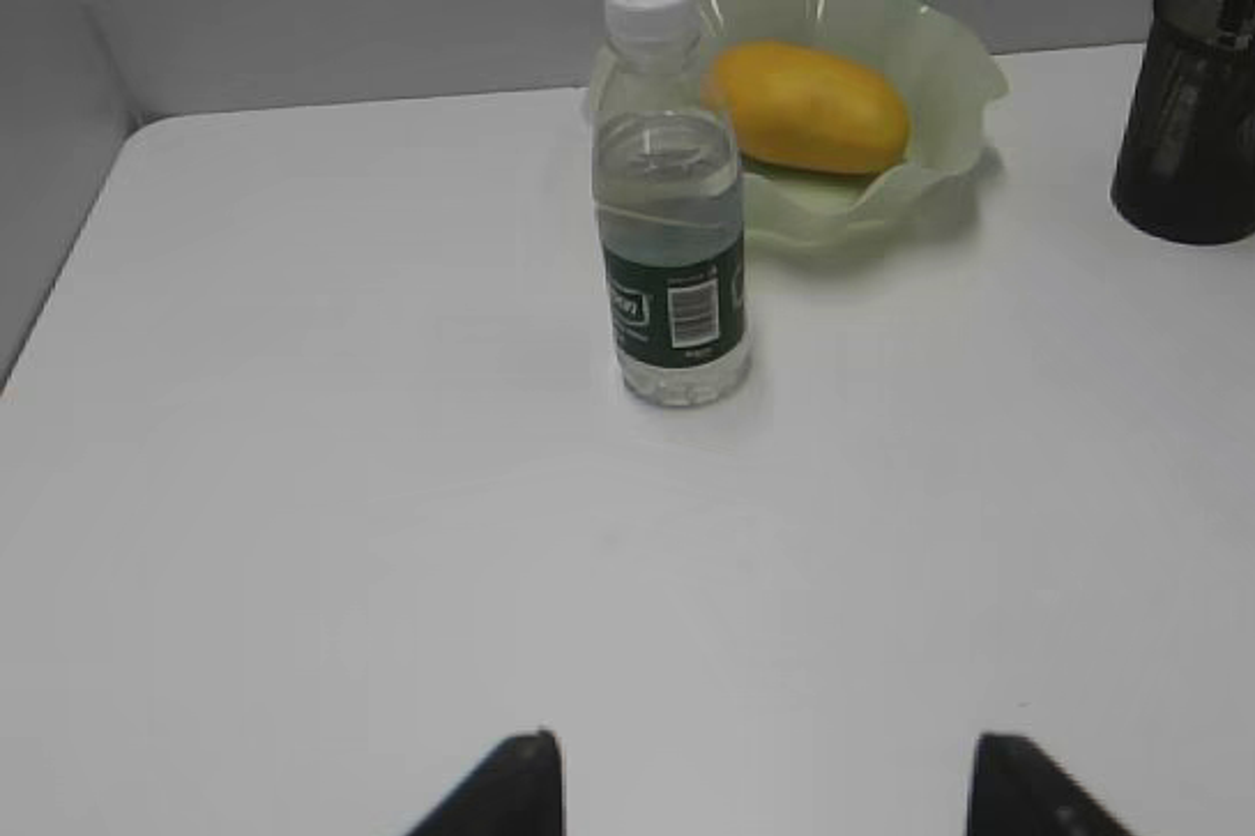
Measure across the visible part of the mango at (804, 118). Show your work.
True size ≈ 6.0 cm
Edges: (793, 166), (821, 52)
Size in the image = √((821 − 793)² + (166 − 52)²) = 117 px
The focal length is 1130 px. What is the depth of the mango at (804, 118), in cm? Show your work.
Distance = focal length × true size ÷ size in the image = 1130 × 6.0 ÷ 117 = 57.9 cm
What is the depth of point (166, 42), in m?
0.645
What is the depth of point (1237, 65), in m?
0.501
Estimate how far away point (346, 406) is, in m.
0.509
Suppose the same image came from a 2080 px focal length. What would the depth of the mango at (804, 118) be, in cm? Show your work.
Distance = focal length × true size ÷ size in the image = 2080 × 6.0 ÷ 117 = 106.7 cm
